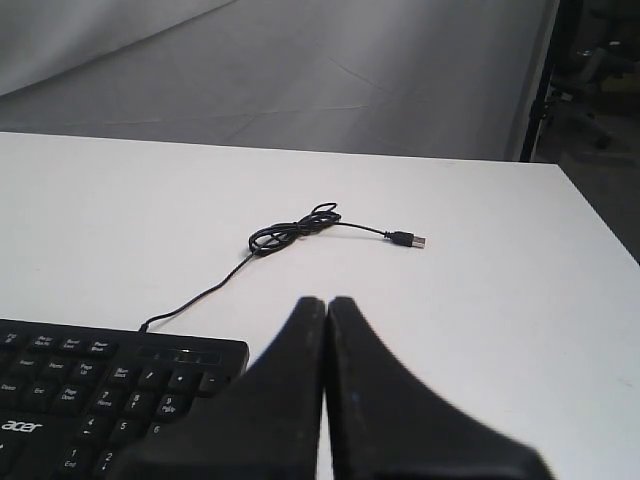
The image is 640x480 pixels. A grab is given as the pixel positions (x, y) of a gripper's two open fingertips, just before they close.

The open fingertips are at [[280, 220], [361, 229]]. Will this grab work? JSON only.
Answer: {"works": true}

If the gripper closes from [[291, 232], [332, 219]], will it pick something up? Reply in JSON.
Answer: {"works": false, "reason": "too_narrow"}

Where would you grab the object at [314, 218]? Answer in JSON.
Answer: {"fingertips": [[295, 216], [329, 235]]}

